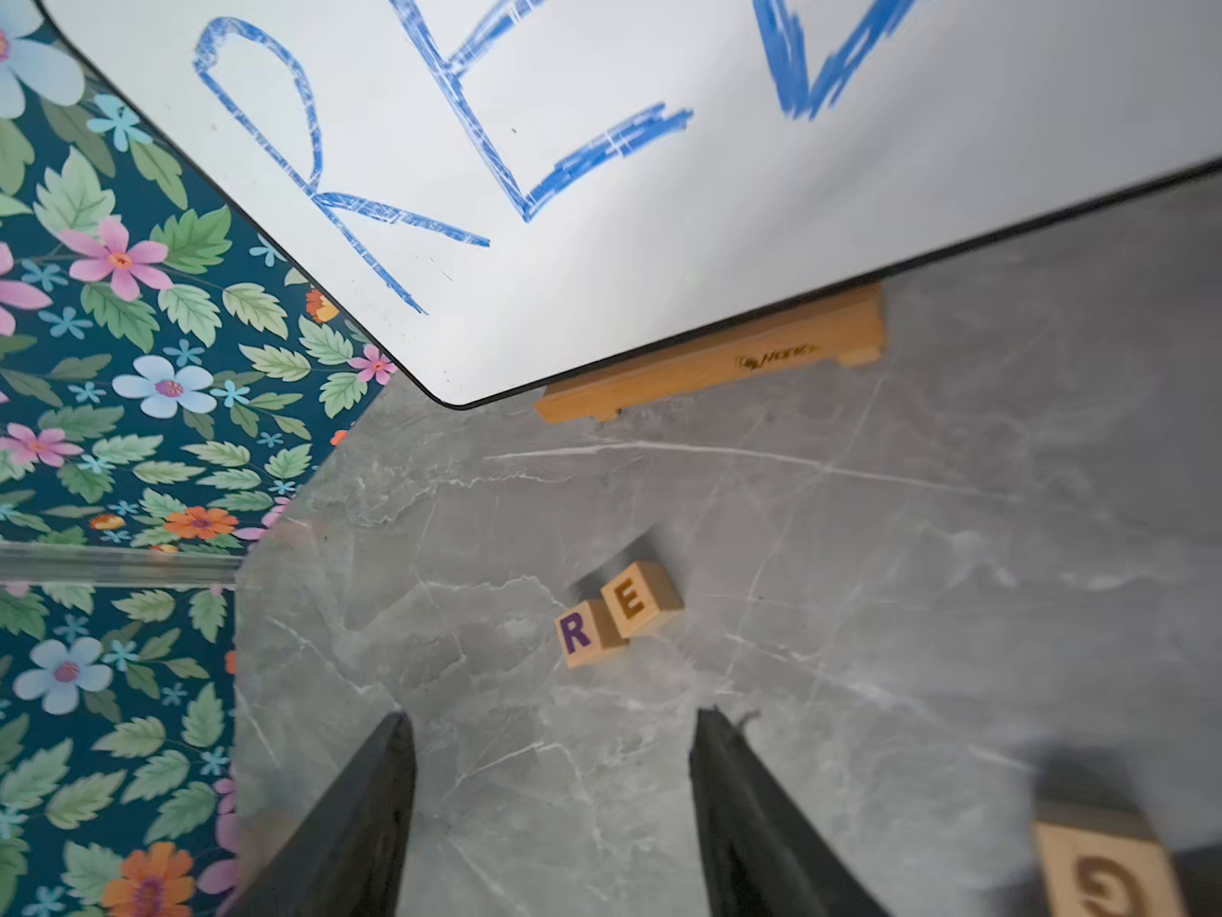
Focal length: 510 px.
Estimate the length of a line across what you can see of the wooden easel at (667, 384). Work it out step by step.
Real span ≈ 18.3 cm
Edges: (546, 421), (881, 320)
Span in the image = √((881 − 546)² + (421 − 320)²) = 350 px
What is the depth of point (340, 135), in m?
0.241
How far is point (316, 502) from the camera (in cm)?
65.7
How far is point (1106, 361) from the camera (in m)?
0.203
